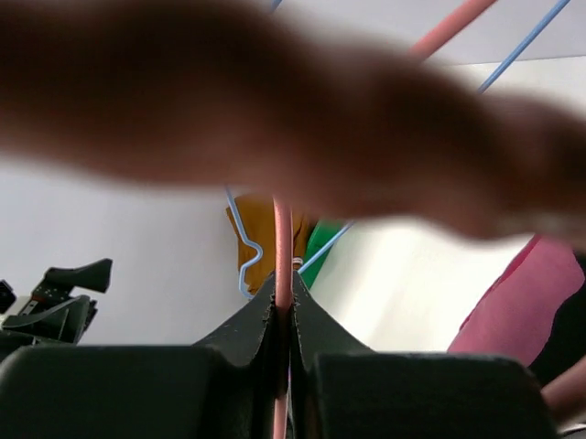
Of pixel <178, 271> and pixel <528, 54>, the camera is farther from pixel <178, 271>.
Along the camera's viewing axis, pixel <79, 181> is 80 centimetres out.
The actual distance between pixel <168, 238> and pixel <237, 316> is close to 87 centimetres.
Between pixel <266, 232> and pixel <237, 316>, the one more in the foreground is pixel <237, 316>.
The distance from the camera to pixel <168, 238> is 91 centimetres.
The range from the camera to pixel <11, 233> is 78 centimetres.
